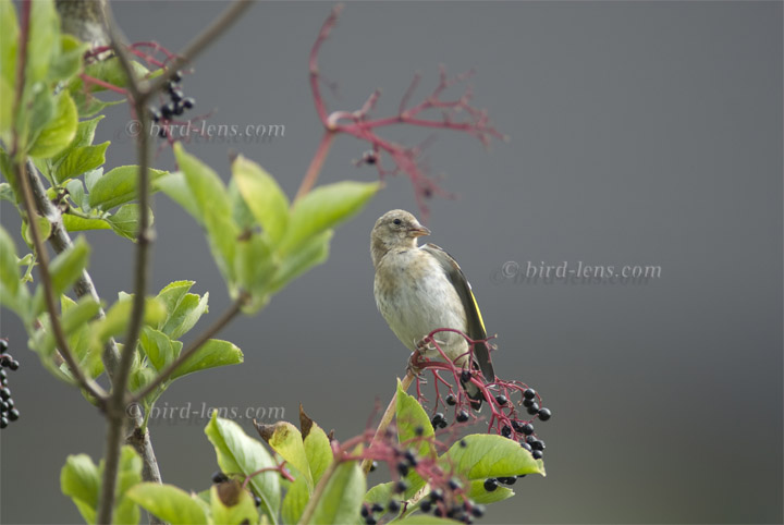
From one end to the other, the bare branch at 192,349 is roughly 7.6 cm.
The z-distance from the camera to the bare branch at 192,349 is 63.6 cm.
Between the bare branch at 192,349 and the green leaf at 211,209, the distance is 7.0 cm.
The bare branch at 192,349 is approximately 0.5 cm in width.
